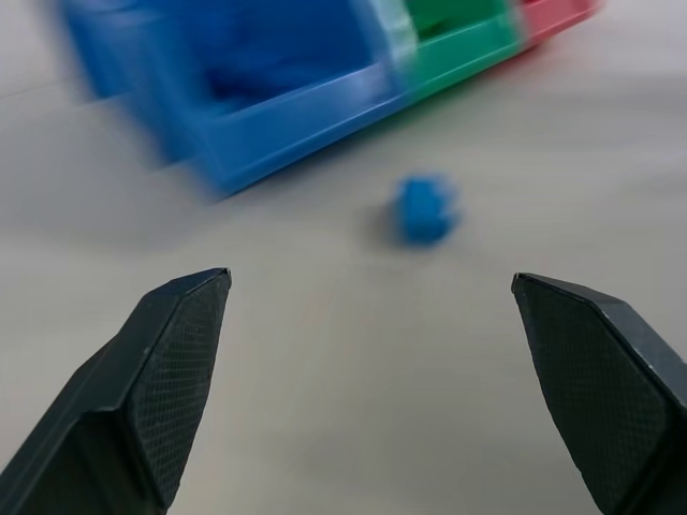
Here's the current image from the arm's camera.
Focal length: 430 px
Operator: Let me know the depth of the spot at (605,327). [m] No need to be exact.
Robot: 0.07 metres
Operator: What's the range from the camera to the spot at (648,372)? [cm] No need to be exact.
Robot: 6 centimetres
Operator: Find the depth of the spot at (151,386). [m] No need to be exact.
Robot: 0.06 metres
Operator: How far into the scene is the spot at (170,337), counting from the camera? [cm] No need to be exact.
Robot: 7 centimetres
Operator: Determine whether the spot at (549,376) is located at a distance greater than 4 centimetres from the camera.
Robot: Yes
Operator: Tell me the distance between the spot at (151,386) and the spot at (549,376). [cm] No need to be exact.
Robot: 7 centimetres
